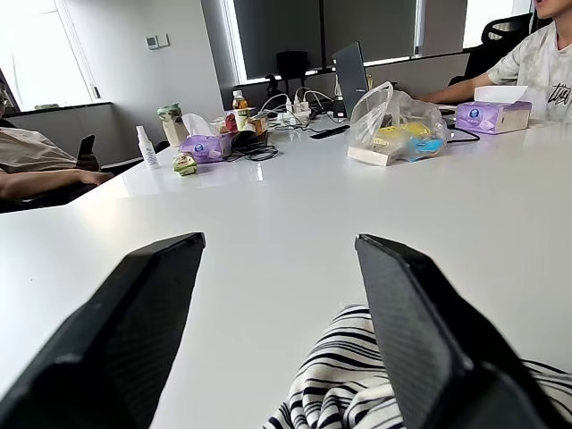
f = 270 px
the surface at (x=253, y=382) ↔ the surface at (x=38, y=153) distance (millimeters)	1475
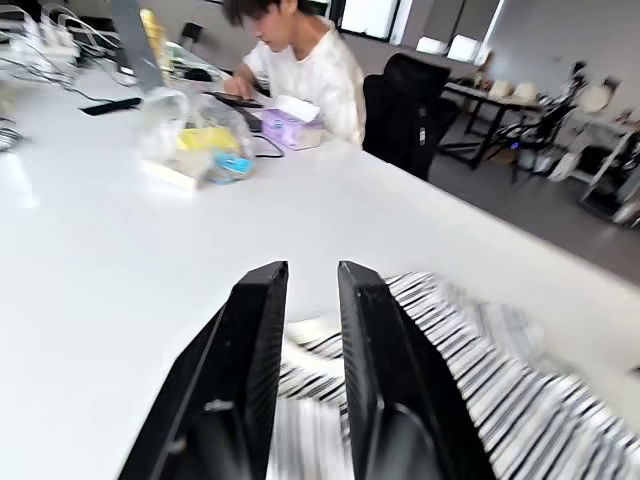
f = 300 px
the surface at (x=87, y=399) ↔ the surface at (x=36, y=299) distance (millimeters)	137
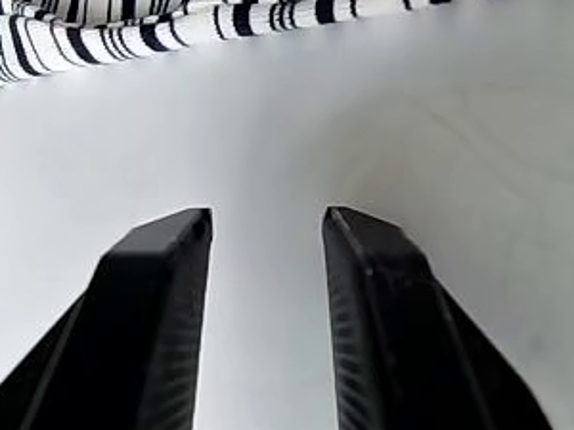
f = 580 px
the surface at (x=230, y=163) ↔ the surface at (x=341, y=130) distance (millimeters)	26
